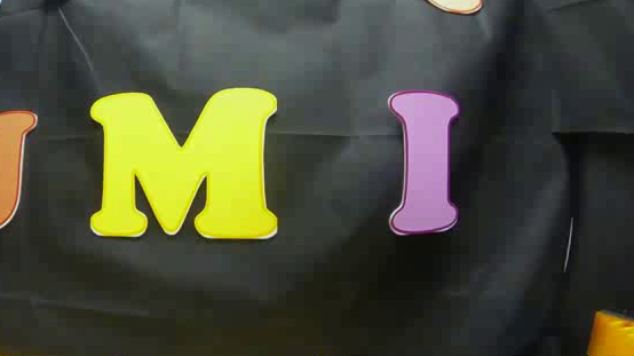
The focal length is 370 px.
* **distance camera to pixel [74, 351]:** 0.46 m
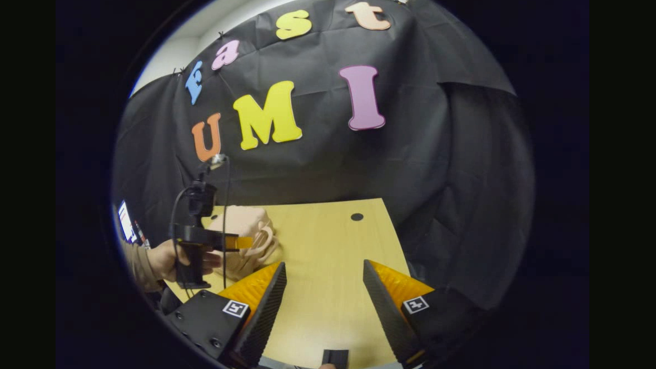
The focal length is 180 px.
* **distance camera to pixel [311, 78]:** 0.66 m
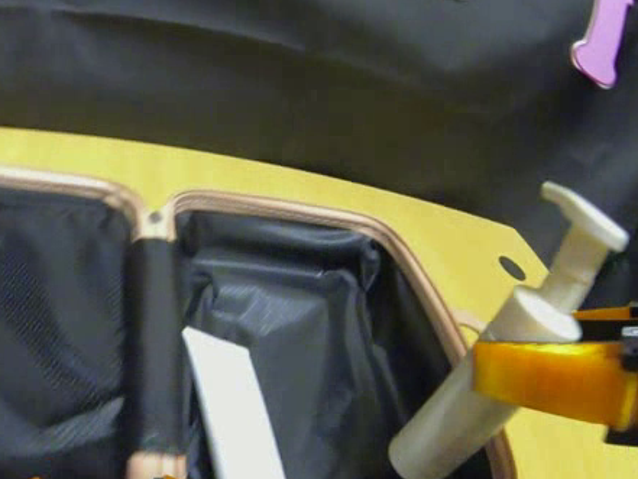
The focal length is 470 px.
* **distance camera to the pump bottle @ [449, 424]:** 0.22 m
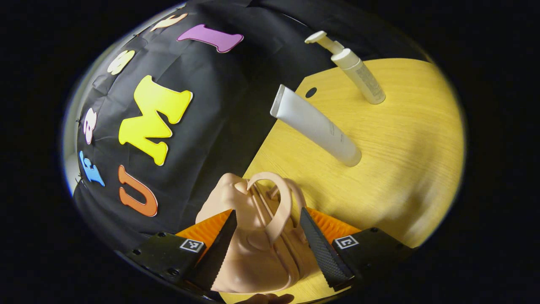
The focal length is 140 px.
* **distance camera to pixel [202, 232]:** 0.08 m
